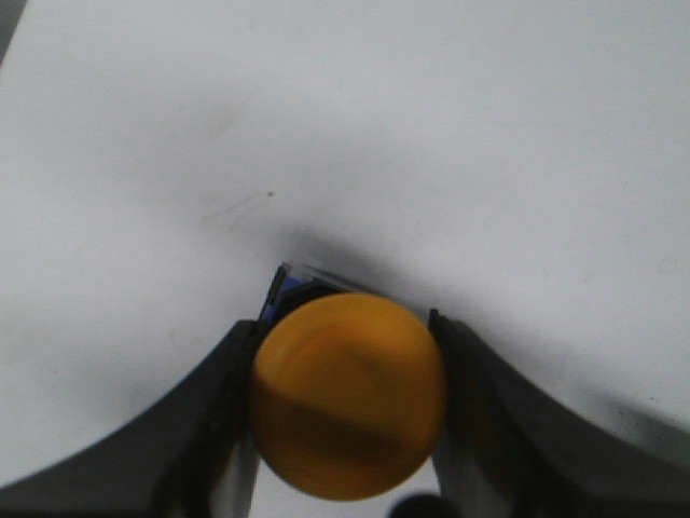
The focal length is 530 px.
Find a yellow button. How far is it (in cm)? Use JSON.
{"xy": [348, 387], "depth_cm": 10.2}
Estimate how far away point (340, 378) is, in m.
0.10
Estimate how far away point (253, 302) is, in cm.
17.6
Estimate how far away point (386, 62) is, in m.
0.17
